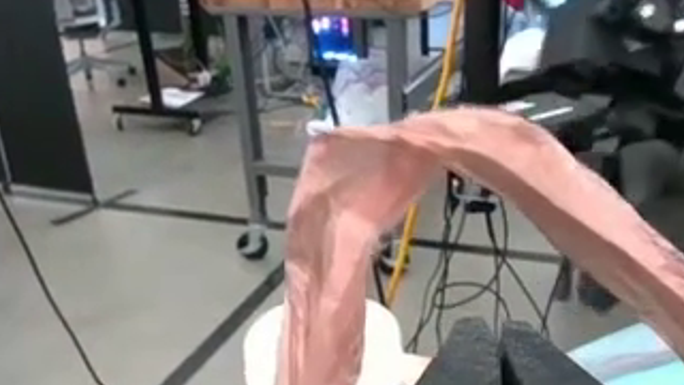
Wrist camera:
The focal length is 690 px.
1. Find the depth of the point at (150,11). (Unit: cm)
424
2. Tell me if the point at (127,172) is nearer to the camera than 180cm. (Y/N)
N
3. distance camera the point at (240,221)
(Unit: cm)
306
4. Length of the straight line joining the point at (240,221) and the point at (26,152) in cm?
115
